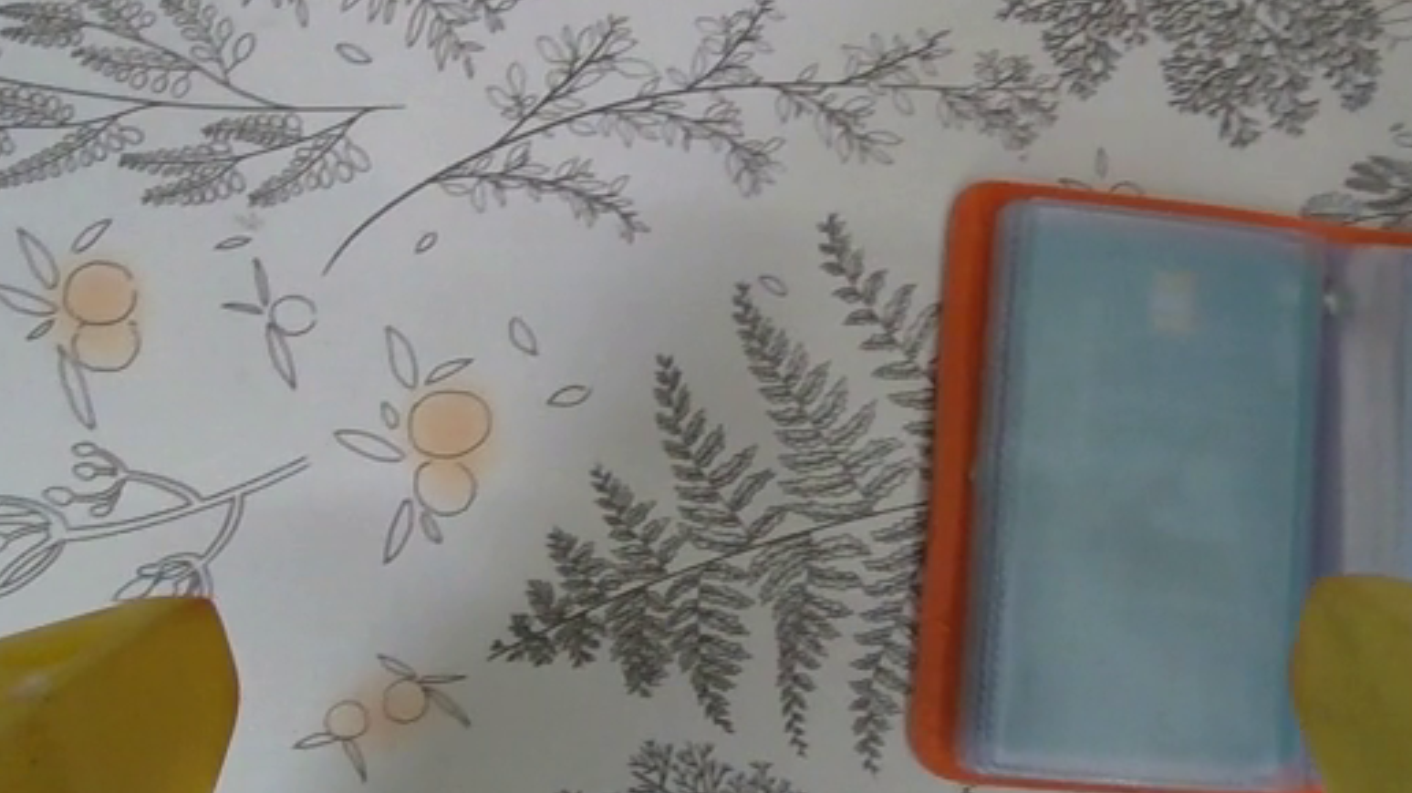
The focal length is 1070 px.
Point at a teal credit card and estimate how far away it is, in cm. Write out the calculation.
Position in the image: (1153, 365)
Edges: (1128, 781), (1161, 216)
Apparent span = √((1161 − 1128)² + (781 − 216)²) = 566 px
Real span ≈ 9.4 cm
Depth = focal length × real span ÷ apparent span = 1070 × 9.4 ÷ 566 = 17.8 cm
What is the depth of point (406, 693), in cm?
16.7
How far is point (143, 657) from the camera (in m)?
0.083
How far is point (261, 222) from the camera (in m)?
0.172
